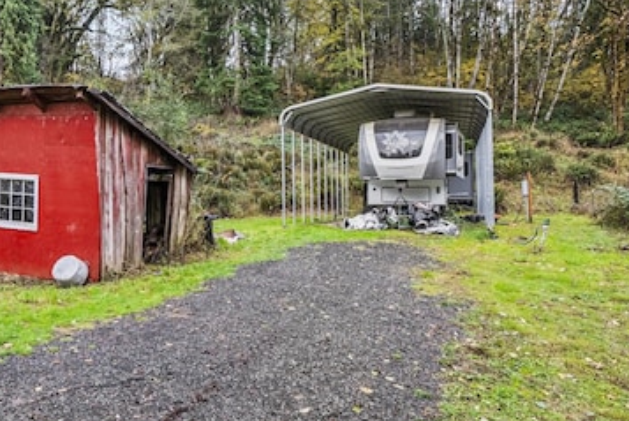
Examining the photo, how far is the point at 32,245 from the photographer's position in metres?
6.53

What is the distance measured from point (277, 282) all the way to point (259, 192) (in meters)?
9.14

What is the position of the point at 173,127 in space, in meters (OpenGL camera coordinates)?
(-4.53, 2.64, -14.66)

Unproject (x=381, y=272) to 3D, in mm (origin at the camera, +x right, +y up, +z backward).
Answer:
(893, -887, -7299)

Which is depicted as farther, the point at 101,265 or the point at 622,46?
the point at 622,46

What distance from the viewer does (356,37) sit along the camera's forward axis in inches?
1038

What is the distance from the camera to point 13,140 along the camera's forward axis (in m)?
6.66

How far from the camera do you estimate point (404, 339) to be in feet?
14.9

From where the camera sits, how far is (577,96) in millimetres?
22491

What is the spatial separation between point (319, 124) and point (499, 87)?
13.9 m

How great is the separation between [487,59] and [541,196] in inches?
413

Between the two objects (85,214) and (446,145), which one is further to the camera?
(446,145)

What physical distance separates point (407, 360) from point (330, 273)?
3.07m

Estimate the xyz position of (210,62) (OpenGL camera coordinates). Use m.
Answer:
(-5.08, 7.09, -22.34)

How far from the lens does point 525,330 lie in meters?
4.97

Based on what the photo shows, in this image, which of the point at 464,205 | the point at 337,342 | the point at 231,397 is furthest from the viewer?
the point at 464,205

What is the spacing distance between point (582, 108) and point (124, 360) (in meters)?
22.9

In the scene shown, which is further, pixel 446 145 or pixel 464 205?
pixel 464 205

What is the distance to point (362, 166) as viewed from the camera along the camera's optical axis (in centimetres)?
1246

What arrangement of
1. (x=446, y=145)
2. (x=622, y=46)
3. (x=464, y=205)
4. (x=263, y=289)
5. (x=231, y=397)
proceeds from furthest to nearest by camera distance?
(x=622, y=46) → (x=464, y=205) → (x=446, y=145) → (x=263, y=289) → (x=231, y=397)

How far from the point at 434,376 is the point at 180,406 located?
6.12 feet

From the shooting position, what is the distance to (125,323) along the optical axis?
15.0ft

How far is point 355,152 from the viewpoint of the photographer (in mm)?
17857
